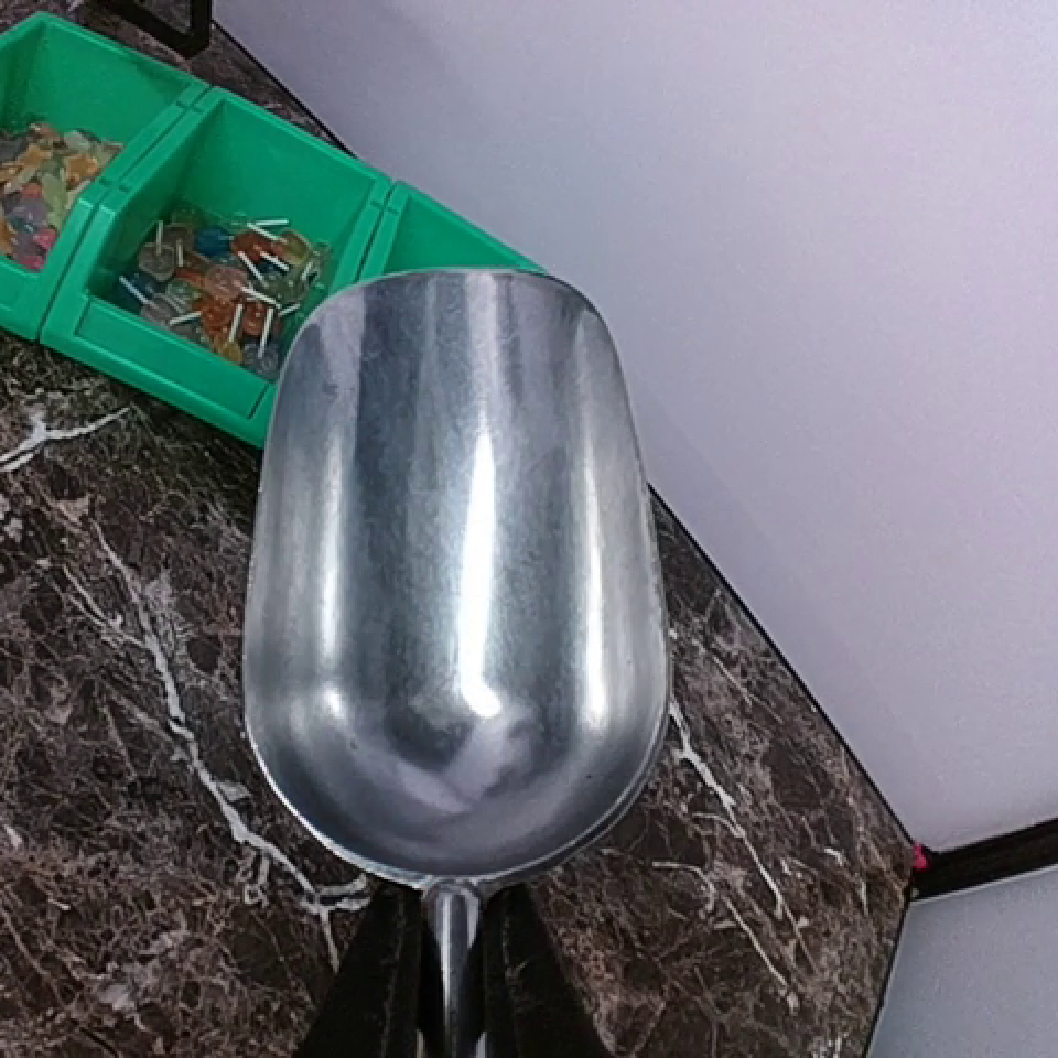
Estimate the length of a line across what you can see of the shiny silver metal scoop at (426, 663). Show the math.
True size ≈ 5.4 cm
Edge pixels: (245, 663), (666, 663)
Apparent size = 666 - 245 = 421 px
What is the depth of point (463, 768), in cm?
8.3
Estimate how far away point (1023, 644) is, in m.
0.44
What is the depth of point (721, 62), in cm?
39.2
